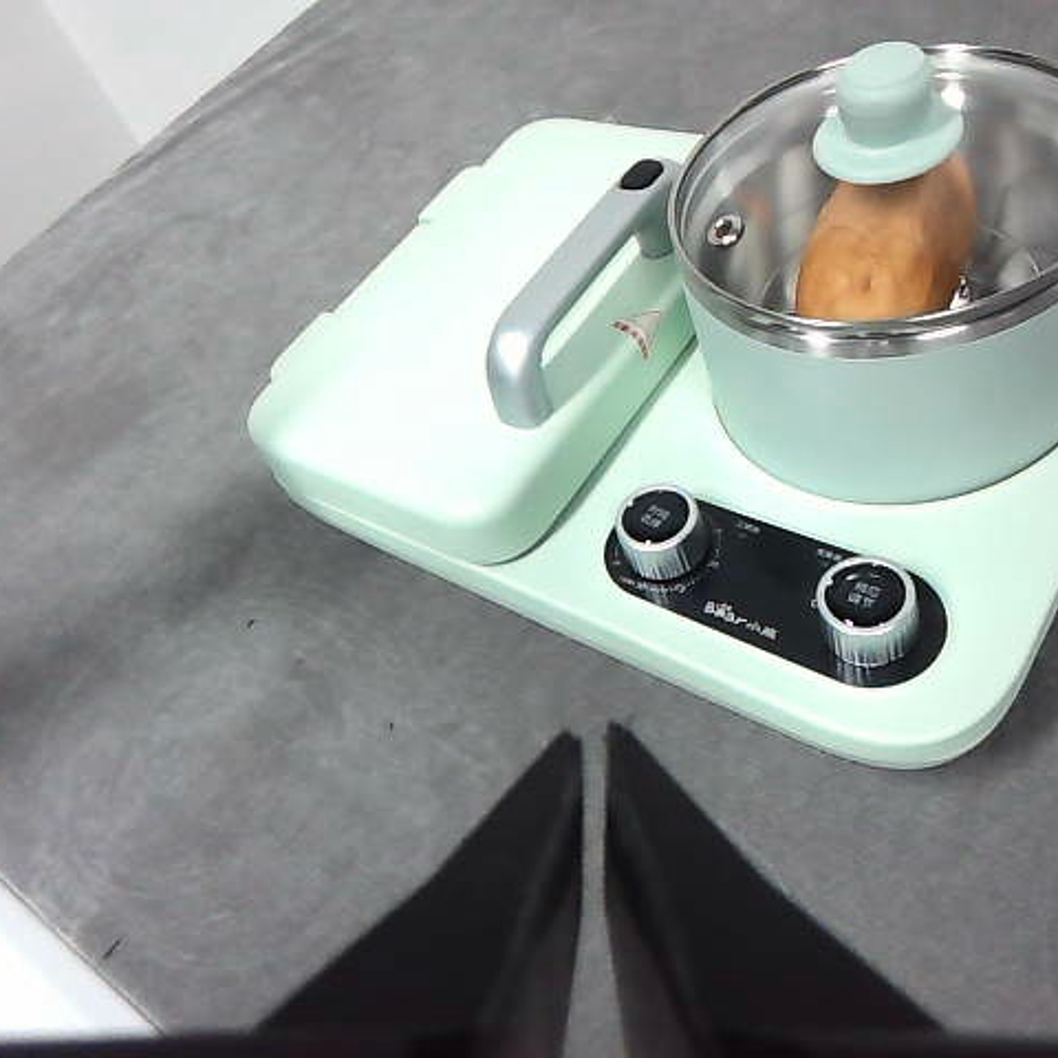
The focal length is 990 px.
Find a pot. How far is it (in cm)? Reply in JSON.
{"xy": [931, 406], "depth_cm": 33.4}
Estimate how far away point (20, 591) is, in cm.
56.4
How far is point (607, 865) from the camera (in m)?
0.12
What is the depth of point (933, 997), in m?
0.33
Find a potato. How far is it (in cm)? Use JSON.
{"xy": [887, 252], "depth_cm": 35.2}
